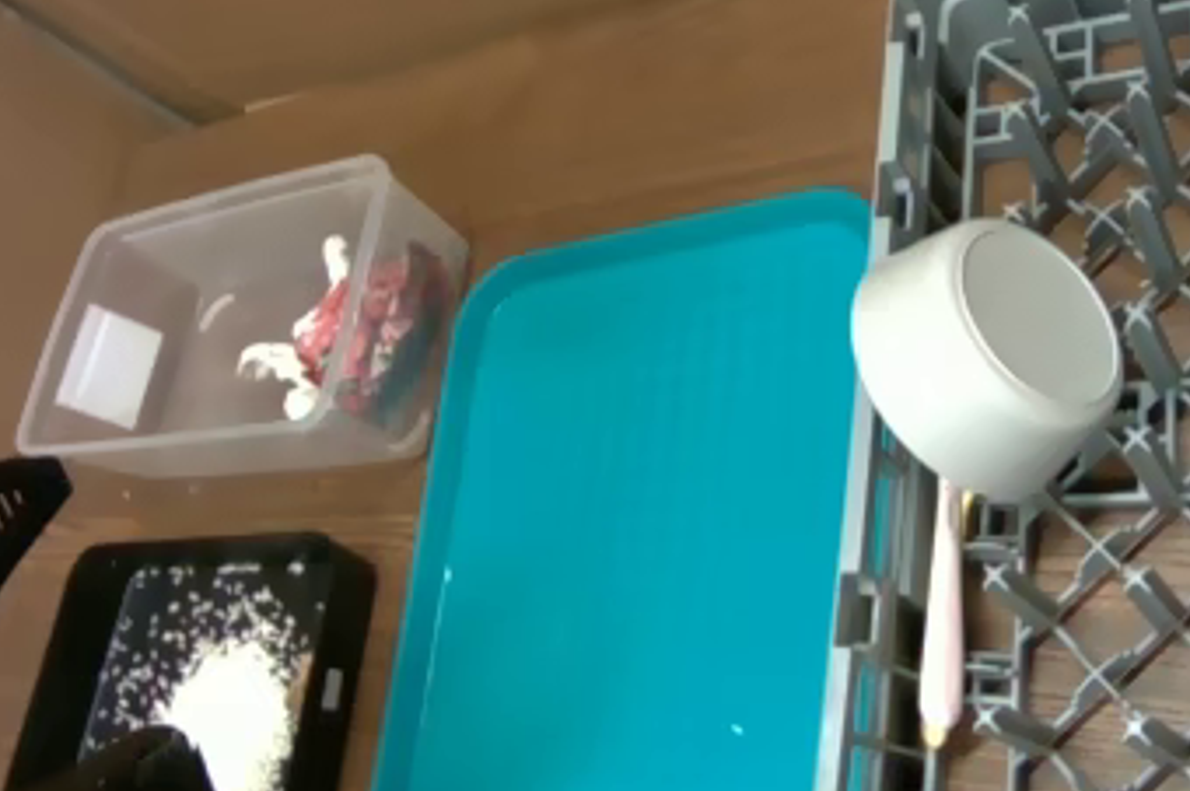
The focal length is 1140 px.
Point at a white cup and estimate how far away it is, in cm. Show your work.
Position in the image: (985, 344)
Opposite edges: (893, 257), (1081, 445)
Size in pixels = √((1081 - 893)² + (445 - 257)²) = 266 px
Actual size ≈ 10.5 cm
Distance = focal length × actual size / size in pixels = 1140 × 10.5 / 266 = 45.0 cm
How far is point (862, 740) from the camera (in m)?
0.44
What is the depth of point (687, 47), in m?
0.77
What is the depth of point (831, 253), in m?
0.64
